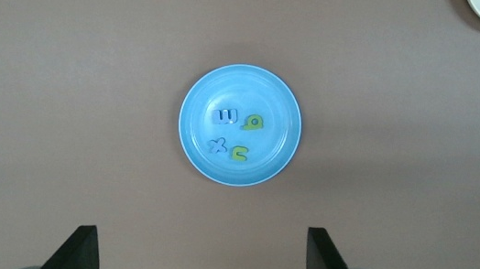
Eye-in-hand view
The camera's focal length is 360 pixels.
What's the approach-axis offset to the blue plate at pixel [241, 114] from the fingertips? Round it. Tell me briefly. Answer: Approx. 44 centimetres.
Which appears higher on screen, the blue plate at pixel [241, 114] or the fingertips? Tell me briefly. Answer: In the image, the blue plate at pixel [241, 114] appears higher than the fingertips.
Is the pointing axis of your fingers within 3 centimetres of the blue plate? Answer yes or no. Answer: No.
